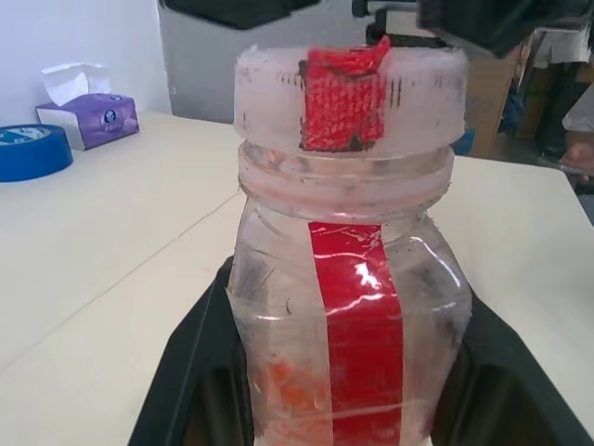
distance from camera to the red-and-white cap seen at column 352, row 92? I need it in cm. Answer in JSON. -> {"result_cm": 5.6}
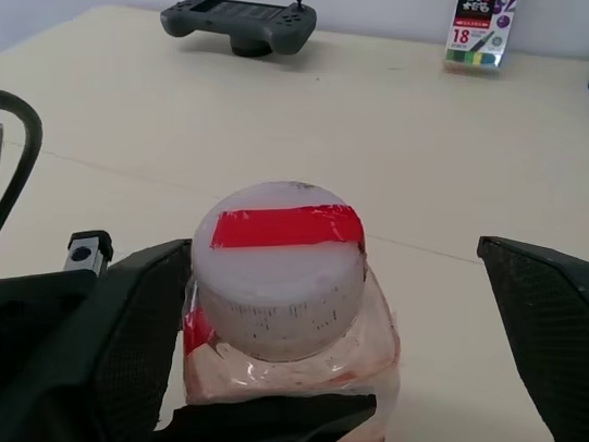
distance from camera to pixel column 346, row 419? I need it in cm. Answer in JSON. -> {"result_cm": 10.9}
